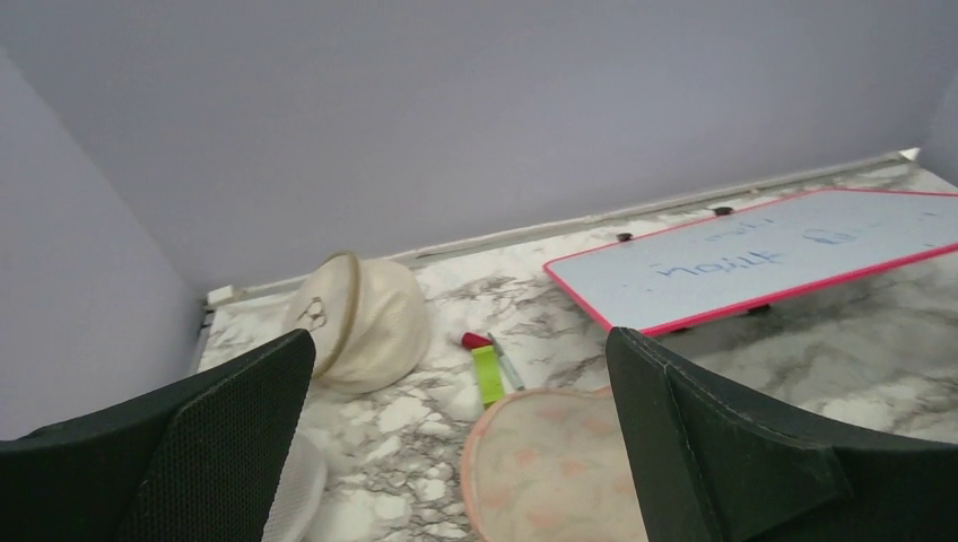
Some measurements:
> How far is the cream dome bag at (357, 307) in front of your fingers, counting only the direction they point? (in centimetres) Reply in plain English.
23 centimetres.
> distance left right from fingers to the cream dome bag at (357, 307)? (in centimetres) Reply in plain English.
For the cream dome bag at (357, 307): 12 centimetres left.
